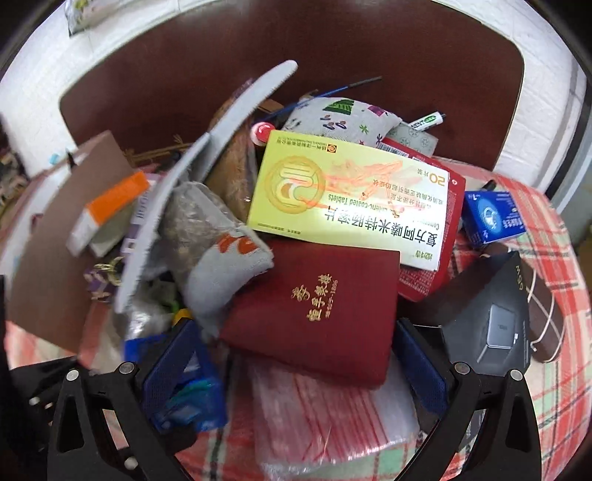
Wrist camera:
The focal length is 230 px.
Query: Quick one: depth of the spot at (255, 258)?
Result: 10.6 cm.
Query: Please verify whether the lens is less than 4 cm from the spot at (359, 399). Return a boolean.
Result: False
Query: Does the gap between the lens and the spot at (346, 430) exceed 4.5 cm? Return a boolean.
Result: True
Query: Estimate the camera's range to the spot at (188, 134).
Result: 30.5 cm.
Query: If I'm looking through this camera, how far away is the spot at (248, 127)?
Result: 17.9 cm.
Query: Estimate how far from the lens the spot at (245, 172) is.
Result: 17.2 cm.
